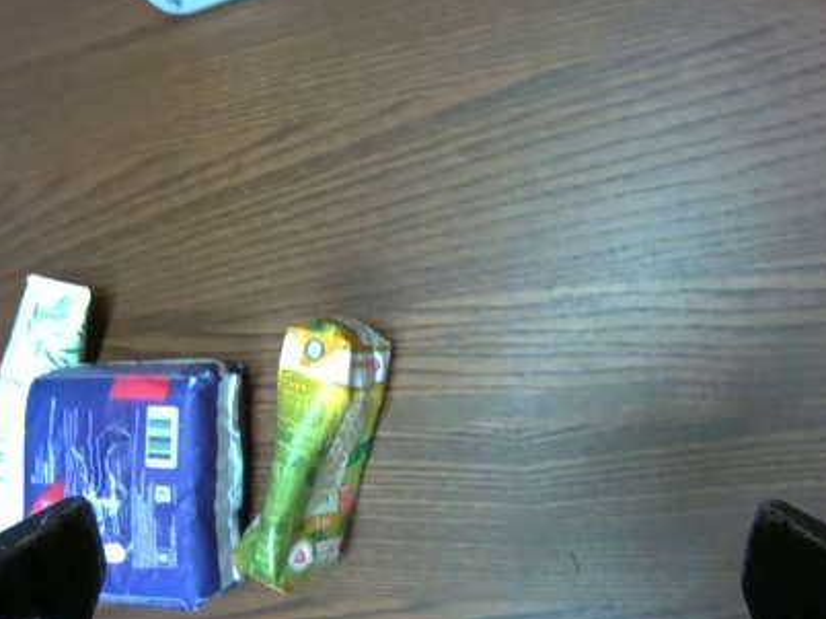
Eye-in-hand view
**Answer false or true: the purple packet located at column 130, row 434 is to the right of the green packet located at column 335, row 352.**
false

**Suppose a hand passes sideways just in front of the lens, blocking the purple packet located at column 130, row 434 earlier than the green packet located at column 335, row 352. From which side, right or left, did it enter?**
left

